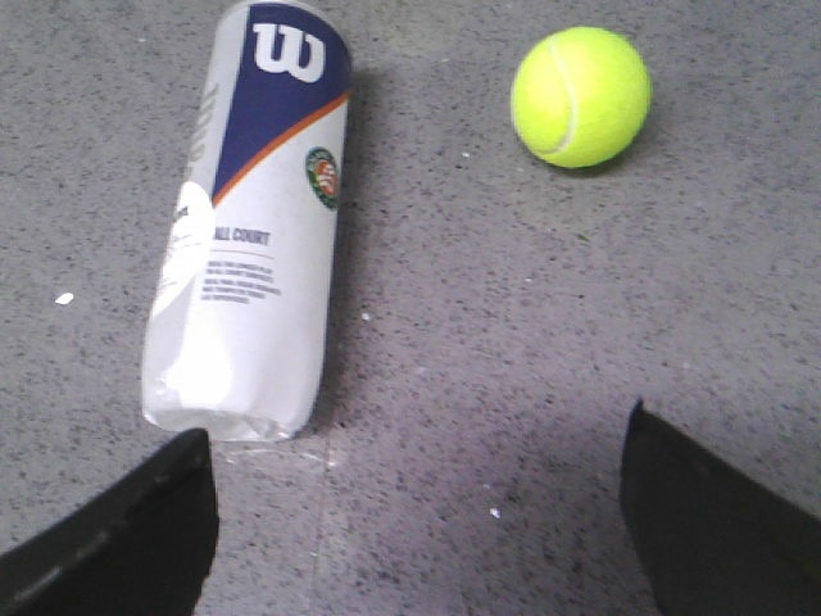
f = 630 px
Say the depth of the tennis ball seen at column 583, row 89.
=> About 29.1 cm
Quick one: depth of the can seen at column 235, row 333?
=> About 24.7 cm
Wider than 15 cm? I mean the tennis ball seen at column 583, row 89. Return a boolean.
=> False
